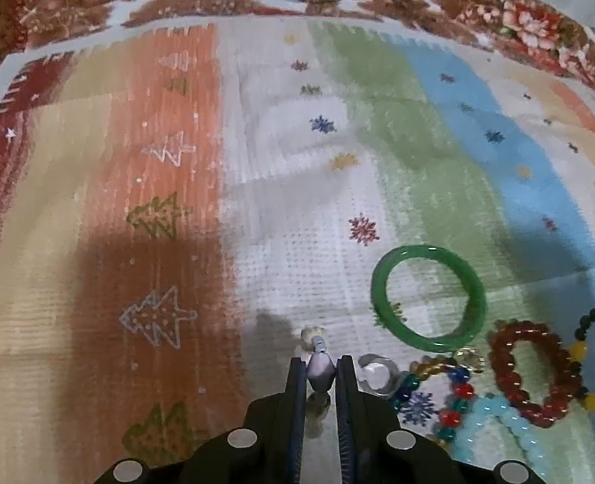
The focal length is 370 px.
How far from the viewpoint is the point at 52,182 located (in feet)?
0.777

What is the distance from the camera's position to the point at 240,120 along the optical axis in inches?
11.63

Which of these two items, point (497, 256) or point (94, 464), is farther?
point (497, 256)

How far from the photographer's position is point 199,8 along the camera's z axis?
17.57 inches

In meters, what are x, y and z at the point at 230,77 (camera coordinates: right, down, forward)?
(-0.067, -0.164, 0.336)

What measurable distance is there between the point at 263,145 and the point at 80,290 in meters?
0.170

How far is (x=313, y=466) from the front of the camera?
15.1cm

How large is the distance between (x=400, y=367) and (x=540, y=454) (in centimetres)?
11.1

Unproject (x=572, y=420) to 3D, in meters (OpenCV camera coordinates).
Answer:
(0.183, 0.114, 0.172)

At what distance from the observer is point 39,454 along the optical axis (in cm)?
13.1

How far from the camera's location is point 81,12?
1.420ft

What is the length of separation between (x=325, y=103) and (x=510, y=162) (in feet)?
0.638

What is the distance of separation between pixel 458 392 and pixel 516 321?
0.074m

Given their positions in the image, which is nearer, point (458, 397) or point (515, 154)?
point (458, 397)

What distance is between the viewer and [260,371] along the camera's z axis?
17.9 cm

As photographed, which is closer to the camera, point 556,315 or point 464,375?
point 464,375

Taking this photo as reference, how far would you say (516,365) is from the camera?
0.194 metres

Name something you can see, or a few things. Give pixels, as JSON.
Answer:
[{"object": "light blue bracelet", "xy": [486, 424]}, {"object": "green bangle", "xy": [427, 304]}, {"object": "silver ring", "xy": [376, 371]}, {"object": "red bead bracelet", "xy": [529, 374]}, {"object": "multicolour bead bracelet", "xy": [445, 388]}, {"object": "pale pastel bead bracelet", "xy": [318, 364]}]
